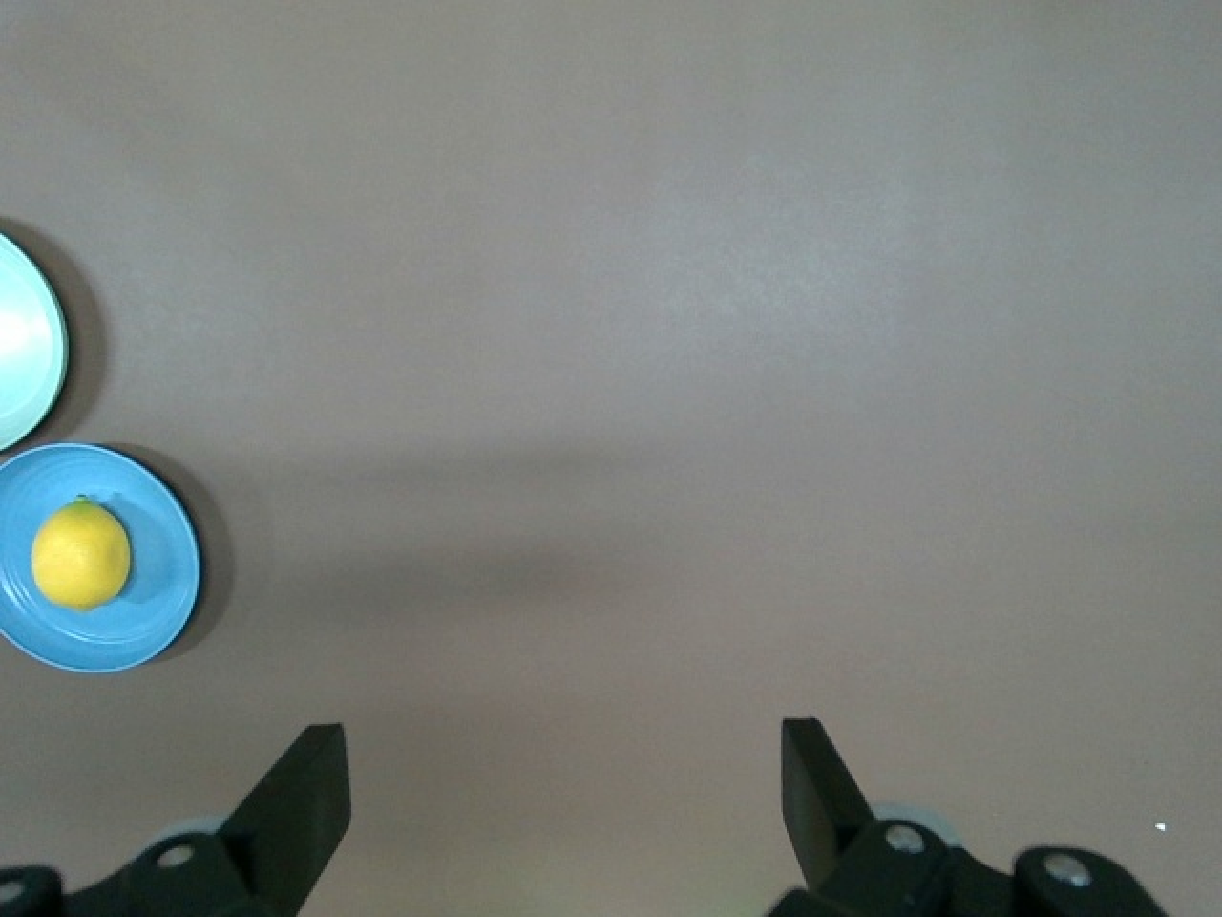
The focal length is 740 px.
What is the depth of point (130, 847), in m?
0.675
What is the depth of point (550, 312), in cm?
59.2
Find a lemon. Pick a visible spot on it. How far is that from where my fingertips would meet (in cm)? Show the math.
Where the fingertips would meet: at (566, 730), depth ≈ 16.4 cm
Lemon: at (81, 556), depth ≈ 57.3 cm
Forward = object depth − fingertip depth = 57.3 − 16.4 = 40.9 cm
Right of the fingertips ≈ -40.8 cm
Down from the fingertips ≈ 1.5 cm
Straight-line distance = √(forward² + right² + down²) = √(40.9² + (-40.8)² + 1.5²) = 57.8 cm
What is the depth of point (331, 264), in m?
0.593
